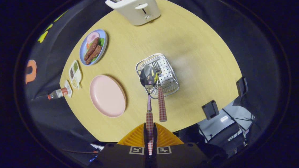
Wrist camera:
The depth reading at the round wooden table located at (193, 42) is 23.8cm.
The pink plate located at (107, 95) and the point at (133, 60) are 20.7cm apart.
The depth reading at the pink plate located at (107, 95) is 34.4cm.
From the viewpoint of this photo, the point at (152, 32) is 26.2cm away.
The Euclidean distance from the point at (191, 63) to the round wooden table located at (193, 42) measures 9.6cm.
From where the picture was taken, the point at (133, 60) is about 29.9cm away.
